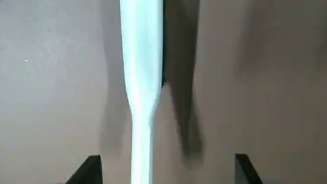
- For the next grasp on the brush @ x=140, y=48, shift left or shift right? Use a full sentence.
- For alignment with the brush @ x=140, y=48, the direction of travel is left.
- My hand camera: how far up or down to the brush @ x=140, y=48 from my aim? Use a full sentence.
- The vertical component of the brush @ x=140, y=48's offset from the gripper axis, in the wrist image, is 71 mm up.
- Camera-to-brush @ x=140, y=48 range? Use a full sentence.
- The camera sees the brush @ x=140, y=48 at a depth of 228 mm.
